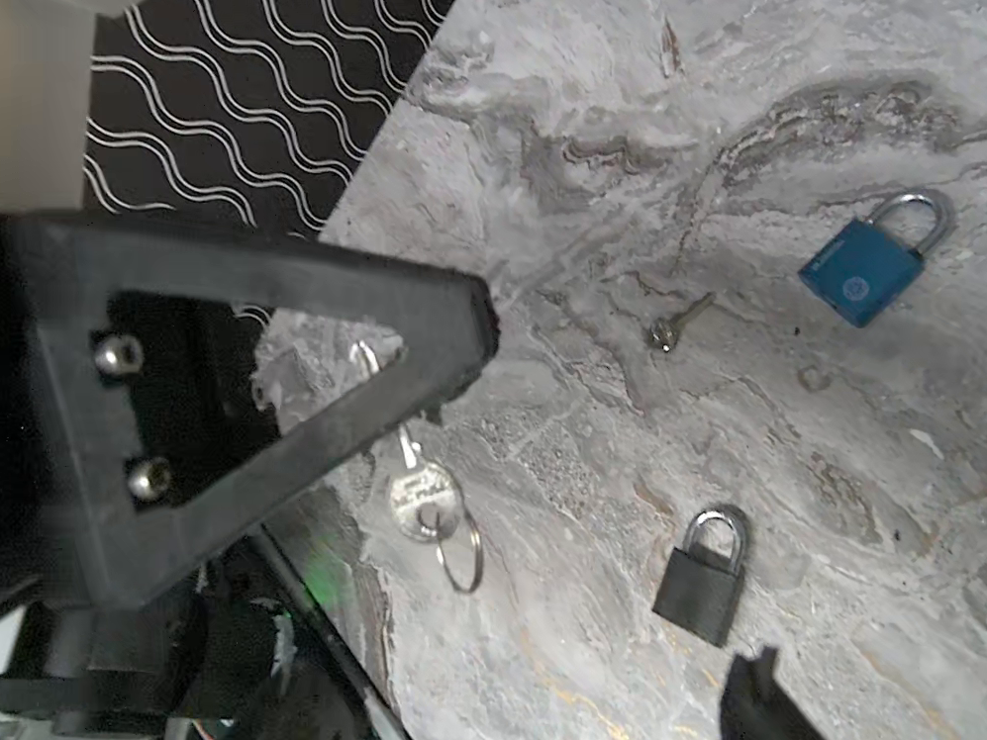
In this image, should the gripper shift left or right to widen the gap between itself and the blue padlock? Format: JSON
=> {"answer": "left"}
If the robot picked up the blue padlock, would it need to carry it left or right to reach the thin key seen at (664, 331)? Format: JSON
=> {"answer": "left"}
